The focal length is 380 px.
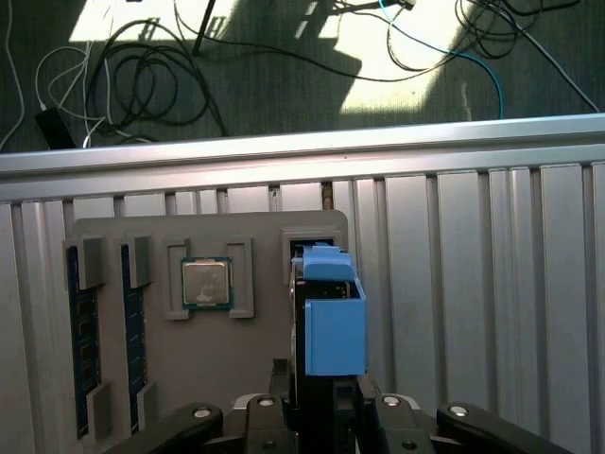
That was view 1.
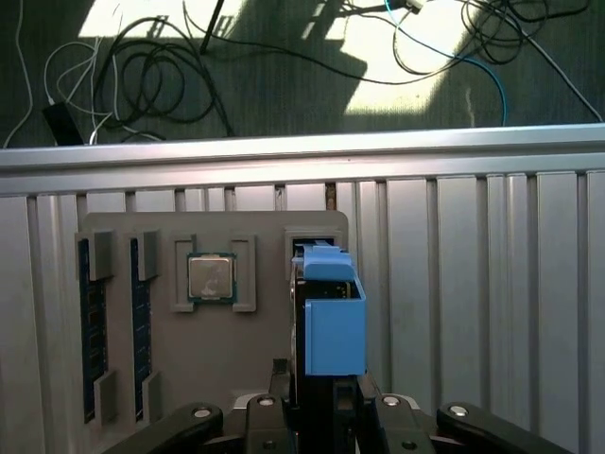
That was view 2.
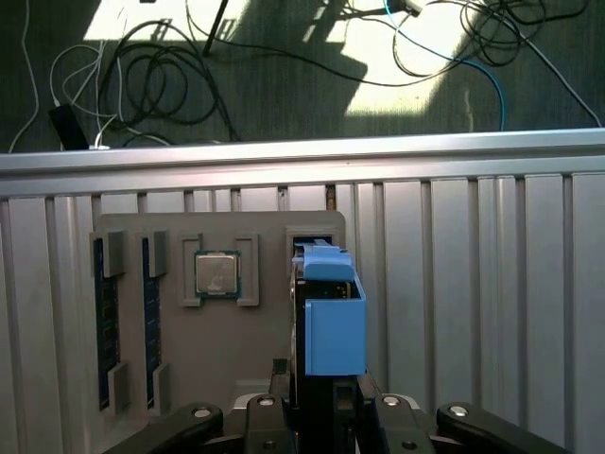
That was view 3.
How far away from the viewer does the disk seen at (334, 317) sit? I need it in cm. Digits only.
11.6
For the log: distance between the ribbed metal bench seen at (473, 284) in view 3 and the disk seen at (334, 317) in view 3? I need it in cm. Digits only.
24.2
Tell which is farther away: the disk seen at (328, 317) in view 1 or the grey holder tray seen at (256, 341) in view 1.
grey holder tray
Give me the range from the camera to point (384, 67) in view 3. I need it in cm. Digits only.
113.0
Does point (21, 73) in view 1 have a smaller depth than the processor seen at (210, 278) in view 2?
No
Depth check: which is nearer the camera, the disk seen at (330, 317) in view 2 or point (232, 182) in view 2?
disk seen at (330, 317) in view 2
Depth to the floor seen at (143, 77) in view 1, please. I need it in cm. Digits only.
110.8
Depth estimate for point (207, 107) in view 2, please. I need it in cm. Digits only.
111.8
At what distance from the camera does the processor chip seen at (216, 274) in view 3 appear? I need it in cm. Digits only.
29.5
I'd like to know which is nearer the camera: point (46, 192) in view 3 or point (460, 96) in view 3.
point (46, 192) in view 3
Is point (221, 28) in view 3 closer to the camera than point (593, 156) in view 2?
No
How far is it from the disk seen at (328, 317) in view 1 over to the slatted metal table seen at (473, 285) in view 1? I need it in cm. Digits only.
20.3
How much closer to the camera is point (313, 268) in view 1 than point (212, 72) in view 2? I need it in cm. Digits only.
98.4
